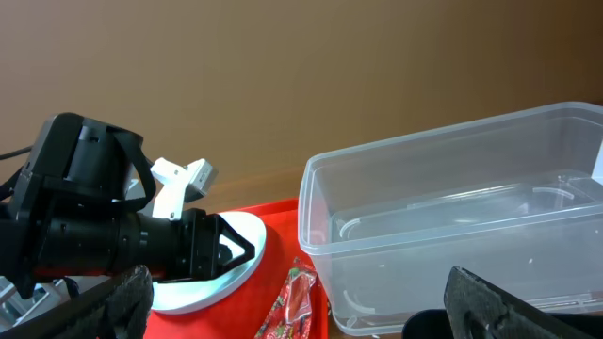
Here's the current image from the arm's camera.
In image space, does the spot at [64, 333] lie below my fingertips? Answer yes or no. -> Yes.
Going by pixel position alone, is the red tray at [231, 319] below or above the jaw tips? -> In the image, the red tray at [231, 319] is below the jaw tips.
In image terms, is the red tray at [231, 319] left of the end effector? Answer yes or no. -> yes
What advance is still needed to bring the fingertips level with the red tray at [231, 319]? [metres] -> The red tray at [231, 319]: 0.155 metres.
